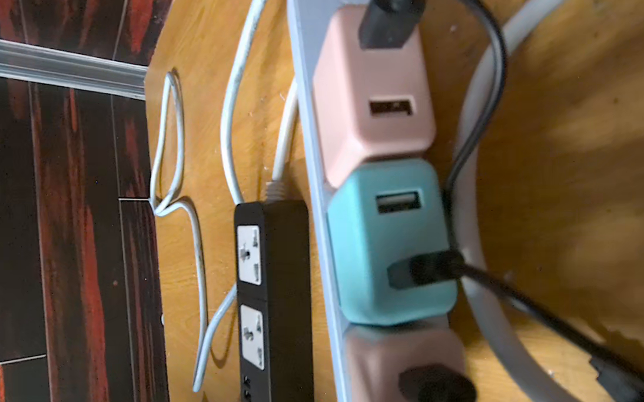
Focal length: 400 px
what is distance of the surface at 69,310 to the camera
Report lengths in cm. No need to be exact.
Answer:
around 63 cm
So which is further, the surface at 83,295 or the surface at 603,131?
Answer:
the surface at 83,295
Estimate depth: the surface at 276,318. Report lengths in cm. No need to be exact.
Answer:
around 23 cm
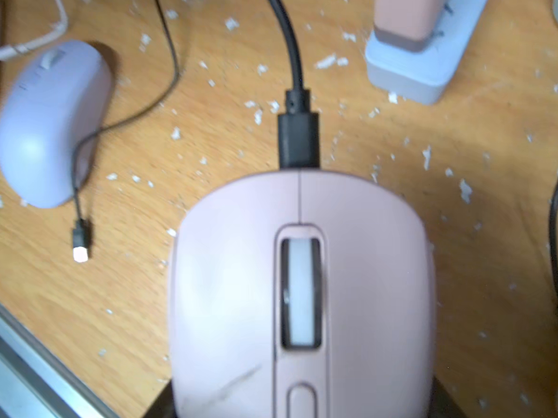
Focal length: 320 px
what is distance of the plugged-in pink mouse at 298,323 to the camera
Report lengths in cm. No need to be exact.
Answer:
around 6 cm
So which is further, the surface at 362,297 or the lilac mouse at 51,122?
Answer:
the lilac mouse at 51,122
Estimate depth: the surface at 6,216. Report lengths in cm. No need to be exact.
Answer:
around 24 cm
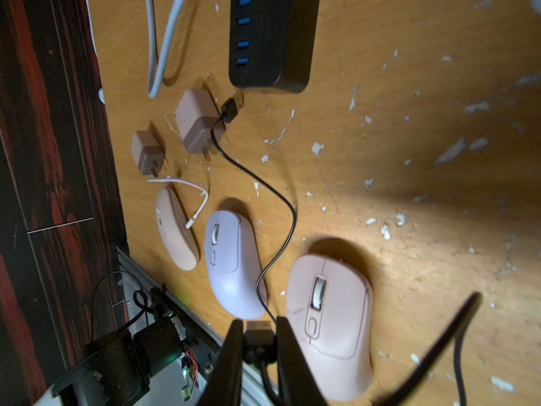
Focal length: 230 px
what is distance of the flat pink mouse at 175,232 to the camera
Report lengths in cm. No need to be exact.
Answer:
around 28 cm
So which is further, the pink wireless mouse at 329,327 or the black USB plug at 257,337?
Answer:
the pink wireless mouse
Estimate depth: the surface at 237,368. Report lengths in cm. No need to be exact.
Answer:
around 7 cm
